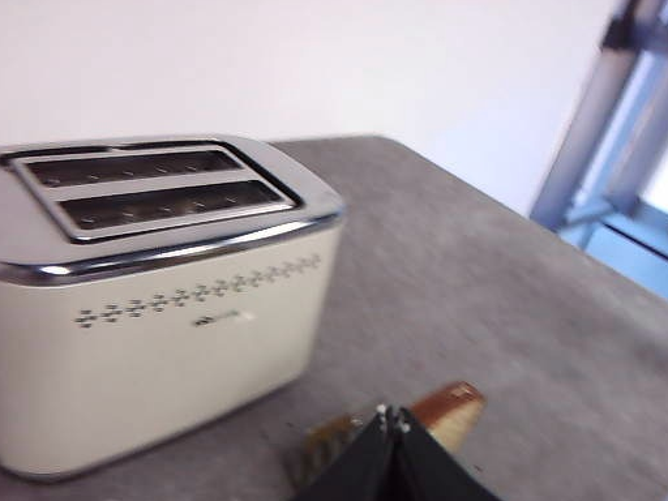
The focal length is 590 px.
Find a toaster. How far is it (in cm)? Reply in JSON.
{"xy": [149, 309], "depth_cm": 34.3}
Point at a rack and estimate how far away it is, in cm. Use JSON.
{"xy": [329, 445], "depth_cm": 45.0}
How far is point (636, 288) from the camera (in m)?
0.867
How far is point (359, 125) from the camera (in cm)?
109.2
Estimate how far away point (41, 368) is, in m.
0.326
